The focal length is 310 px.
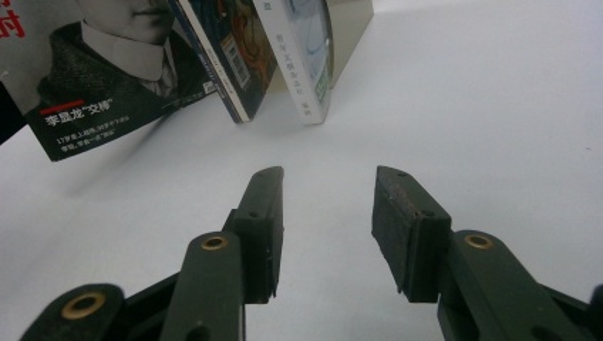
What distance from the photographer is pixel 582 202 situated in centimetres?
13.6

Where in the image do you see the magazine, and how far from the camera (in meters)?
(93,78), 0.255 meters

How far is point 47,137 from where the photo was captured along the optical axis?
9.75 inches

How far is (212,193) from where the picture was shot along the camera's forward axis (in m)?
0.22

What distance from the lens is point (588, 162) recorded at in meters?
0.15

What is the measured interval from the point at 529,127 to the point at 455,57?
0.292 ft

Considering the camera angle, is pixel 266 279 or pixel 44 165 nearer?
pixel 266 279

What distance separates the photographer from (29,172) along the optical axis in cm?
34.7

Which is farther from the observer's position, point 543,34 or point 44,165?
point 44,165

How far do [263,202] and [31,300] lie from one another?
0.23 m

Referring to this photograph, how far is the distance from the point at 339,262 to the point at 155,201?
6.12 inches

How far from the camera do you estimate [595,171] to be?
0.14 meters

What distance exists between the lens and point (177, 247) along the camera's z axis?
0.20m

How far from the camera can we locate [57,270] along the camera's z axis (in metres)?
0.22

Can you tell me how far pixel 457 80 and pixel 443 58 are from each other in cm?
3.2

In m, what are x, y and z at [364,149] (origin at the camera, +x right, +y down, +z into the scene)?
(0.041, -0.014, 0.201)

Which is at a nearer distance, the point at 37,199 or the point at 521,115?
the point at 521,115

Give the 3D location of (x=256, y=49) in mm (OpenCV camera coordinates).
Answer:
(-40, -109, 275)
